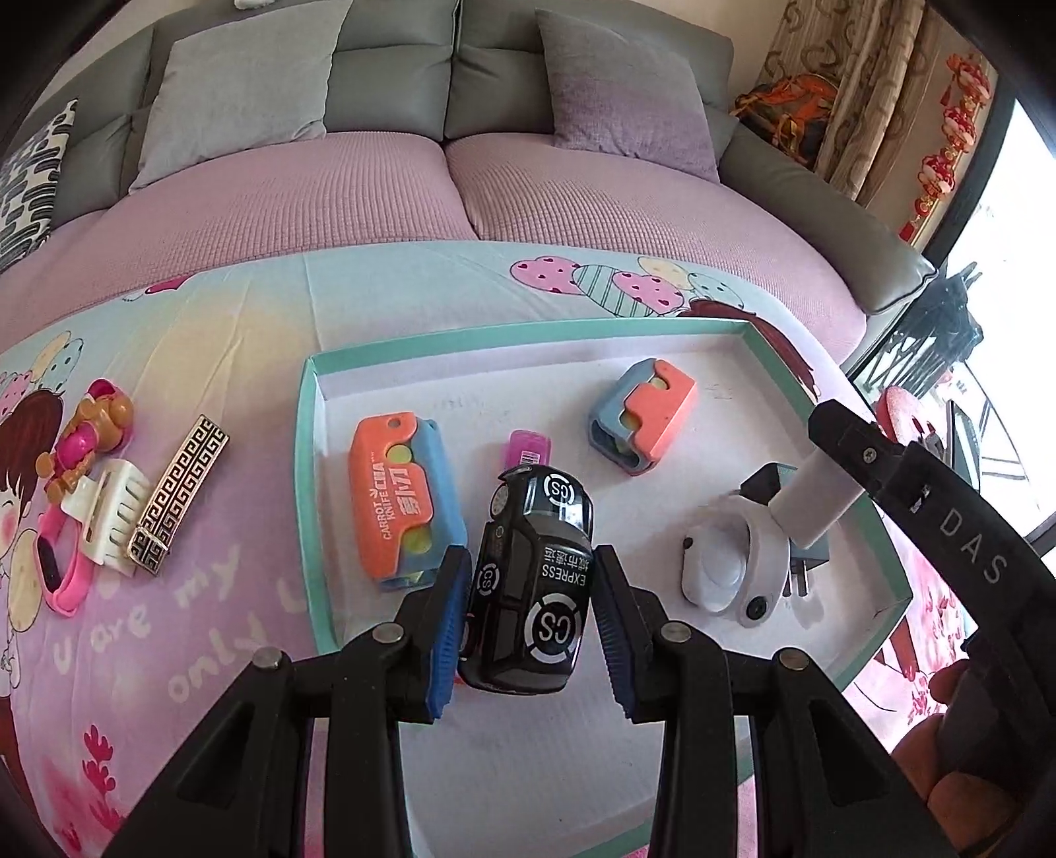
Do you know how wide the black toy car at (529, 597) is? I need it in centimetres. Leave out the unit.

3.2

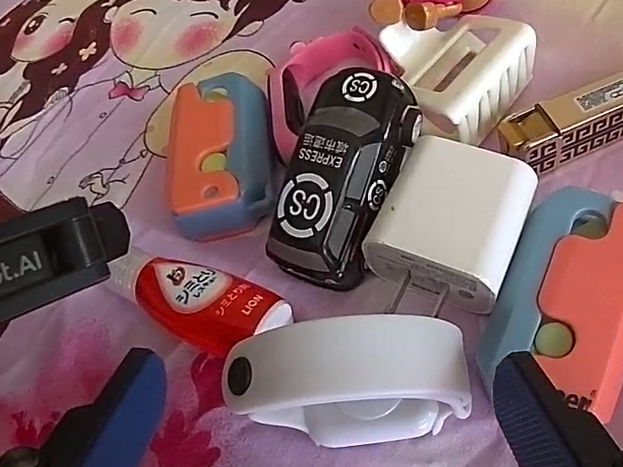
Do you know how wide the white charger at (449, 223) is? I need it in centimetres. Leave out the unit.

4.1

